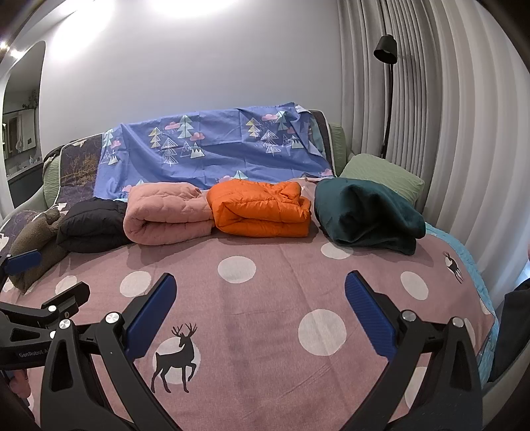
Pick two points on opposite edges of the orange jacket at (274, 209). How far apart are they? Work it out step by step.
Actual size: about 21.9 cm
Endpoints: (210, 206), (310, 211)
Size in the image = sqrt((310 - 210)^2 + (211 - 206)^2) = 100 px
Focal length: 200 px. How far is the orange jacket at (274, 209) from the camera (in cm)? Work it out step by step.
Depth = focal length * actual size / size in the image = 200 * 21.9 / 100 = 43.8 cm
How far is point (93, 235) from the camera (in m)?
0.372
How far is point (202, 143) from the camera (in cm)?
107.5
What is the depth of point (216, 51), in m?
1.035
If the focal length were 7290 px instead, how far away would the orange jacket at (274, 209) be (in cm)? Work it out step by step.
Depth = focal length * actual size / size in the image = 7290 * 21.9 / 100 = 1596.5 cm
